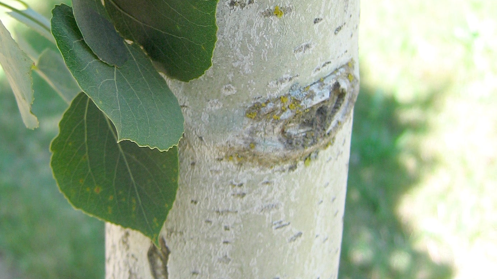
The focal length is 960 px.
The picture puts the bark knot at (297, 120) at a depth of 42.7 cm.
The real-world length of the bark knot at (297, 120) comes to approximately 6.5 cm.
